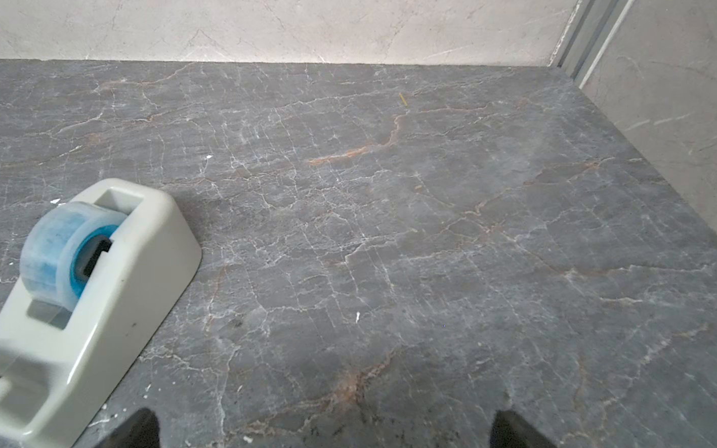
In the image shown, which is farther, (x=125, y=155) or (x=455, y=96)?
(x=455, y=96)

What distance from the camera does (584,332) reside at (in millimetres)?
204

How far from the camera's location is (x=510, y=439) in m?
0.087

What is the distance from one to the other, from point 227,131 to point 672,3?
1.413 feet

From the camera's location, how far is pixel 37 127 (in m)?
0.278

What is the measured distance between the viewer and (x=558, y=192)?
28.0 centimetres

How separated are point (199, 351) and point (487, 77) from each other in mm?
383

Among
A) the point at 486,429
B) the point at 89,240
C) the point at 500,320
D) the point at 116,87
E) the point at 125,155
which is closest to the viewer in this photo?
the point at 89,240

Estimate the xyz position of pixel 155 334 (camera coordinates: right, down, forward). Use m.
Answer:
(-0.110, 0.056, 0.174)

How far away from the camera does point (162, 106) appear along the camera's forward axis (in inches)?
12.32

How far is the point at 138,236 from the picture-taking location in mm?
155

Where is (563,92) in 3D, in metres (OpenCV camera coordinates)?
(0.215, -0.130, 0.384)

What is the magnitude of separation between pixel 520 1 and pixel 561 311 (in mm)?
349

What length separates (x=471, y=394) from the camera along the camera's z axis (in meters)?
0.175

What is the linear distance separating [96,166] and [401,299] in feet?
0.827

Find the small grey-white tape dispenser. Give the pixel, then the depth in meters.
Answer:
[74, 310], 0.139 meters

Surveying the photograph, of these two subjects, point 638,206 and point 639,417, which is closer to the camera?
point 639,417

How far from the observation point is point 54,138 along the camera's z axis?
0.887ft
